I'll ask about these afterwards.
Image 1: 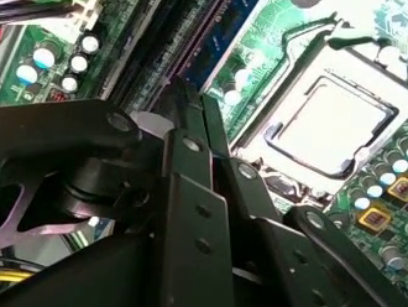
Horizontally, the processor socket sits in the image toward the right.
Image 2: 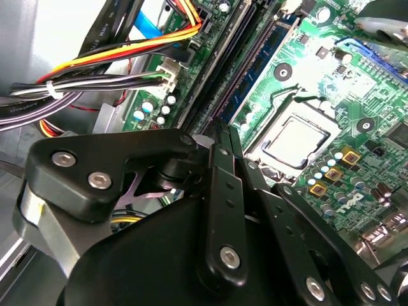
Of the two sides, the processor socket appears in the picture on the right.
